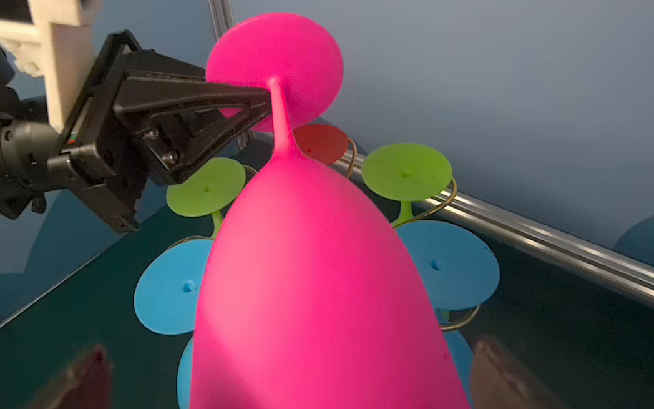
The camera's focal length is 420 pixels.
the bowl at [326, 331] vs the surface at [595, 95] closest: The bowl at [326, 331]
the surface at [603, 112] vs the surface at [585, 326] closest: The surface at [603, 112]
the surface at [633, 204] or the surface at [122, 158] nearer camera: The surface at [122, 158]
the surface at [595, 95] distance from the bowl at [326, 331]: 59.0 cm
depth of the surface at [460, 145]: 72.1 cm
